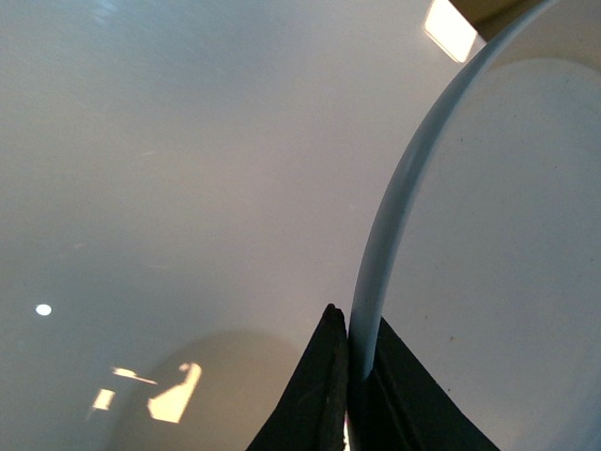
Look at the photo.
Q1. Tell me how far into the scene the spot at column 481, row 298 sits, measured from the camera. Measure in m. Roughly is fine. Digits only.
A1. 0.13

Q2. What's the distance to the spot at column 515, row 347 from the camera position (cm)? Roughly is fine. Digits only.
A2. 15

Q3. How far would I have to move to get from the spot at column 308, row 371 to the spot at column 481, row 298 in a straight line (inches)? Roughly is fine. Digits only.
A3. 3

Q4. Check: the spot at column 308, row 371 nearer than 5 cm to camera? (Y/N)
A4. N

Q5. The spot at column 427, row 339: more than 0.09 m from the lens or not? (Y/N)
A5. Y

